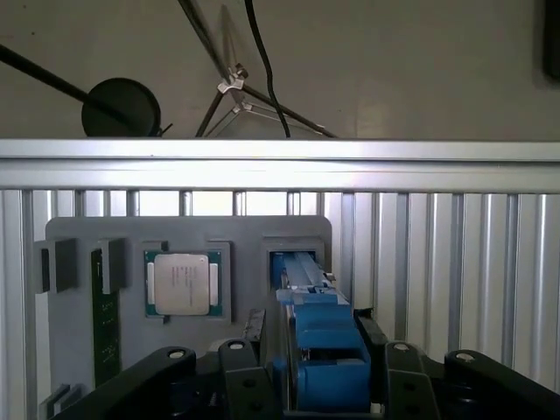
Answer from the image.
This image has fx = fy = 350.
Measured point to point, the grey fixture near [246, 235] and the disk near [317, 326] are 0.140 meters apart.
Looking through the camera, the grey fixture near [246, 235] is about 0.243 meters away.
The disk near [317, 326] sits 0.109 meters from the camera.
Going straight from the surface at [143, 99] to the surface at [305, 167] covers 0.914 meters.
Between the surface at [514, 382] and the surface at [458, 123], the one that lies farther from the camera is the surface at [458, 123].
Along the camera's viewing axis, the surface at [331, 353] is 0.105 meters out.
Relative to the surface at [305, 167], the surface at [143, 99] is further back by 0.755 meters.
Looking at the surface at [107, 269] and the surface at [45, 62], the one further back is the surface at [45, 62].
